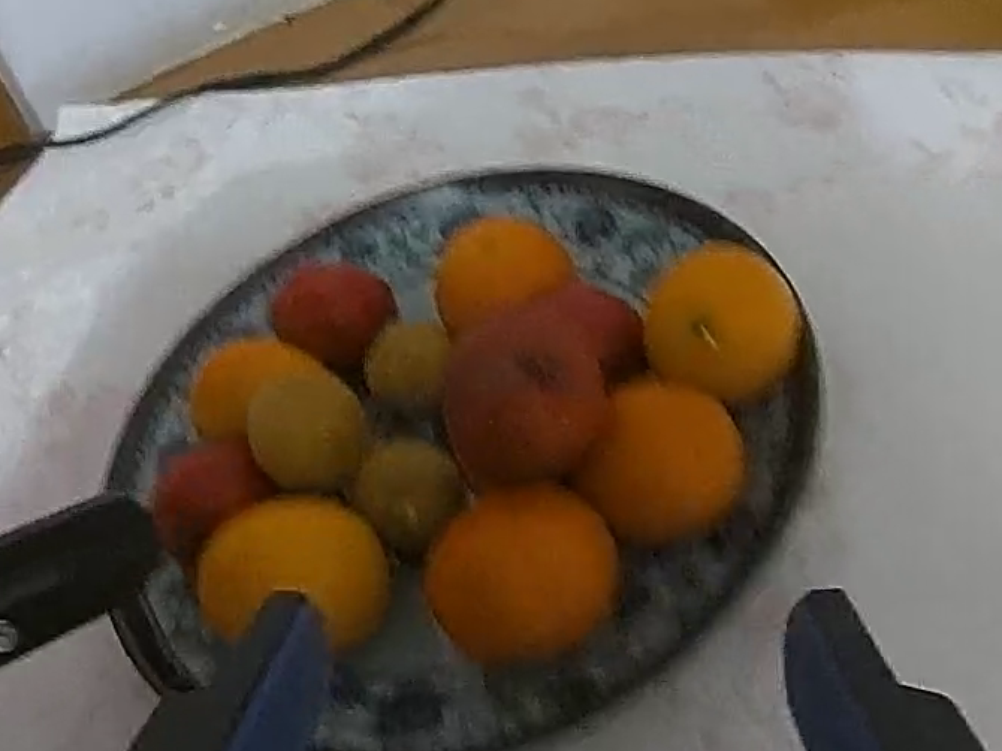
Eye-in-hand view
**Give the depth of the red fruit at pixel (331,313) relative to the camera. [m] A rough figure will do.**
approx. 0.22 meters

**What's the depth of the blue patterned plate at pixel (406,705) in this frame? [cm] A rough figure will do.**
approx. 17 centimeters

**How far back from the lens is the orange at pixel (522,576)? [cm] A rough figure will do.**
approx. 16 centimeters

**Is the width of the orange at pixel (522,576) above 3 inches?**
no

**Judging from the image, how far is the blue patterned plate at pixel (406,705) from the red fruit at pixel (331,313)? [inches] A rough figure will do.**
approx. 4 inches

